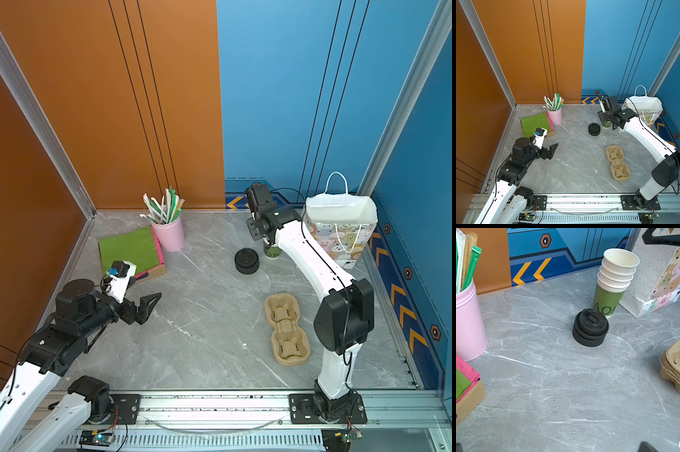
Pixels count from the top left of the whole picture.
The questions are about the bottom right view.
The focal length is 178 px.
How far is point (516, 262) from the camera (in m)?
0.599
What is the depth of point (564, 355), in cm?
44.4
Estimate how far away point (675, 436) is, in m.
0.345
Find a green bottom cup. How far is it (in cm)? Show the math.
Pixel: (604, 302)
Edges: (593, 297), (617, 304)
Span in the image = √((617 - 593)² + (304 - 297)²) = 25 px
Actual span ≈ 6.9 cm
Depth = focal length · actual span / span in the image = 178 · 6.9 / 25 = 49.1 cm
